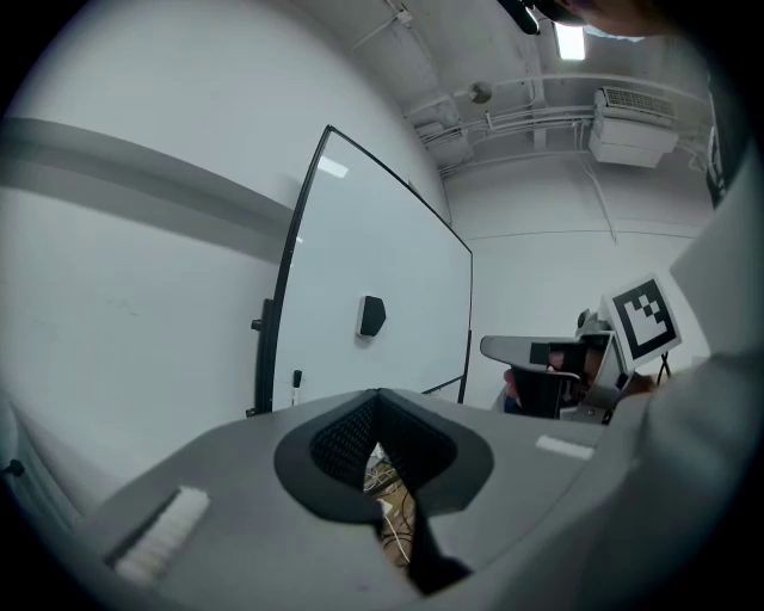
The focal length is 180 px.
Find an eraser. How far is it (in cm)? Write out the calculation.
Pixel: (371, 316)
Edges: (371, 296), (371, 337)
Size in the image = 337 - 296 = 41 px
Actual size ≈ 11.6 cm
Depth = focal length × actual size / size in the image = 180 × 11.6 / 41 = 50.9 cm
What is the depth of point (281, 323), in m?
0.364
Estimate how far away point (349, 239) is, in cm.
49.4
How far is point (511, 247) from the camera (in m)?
1.617
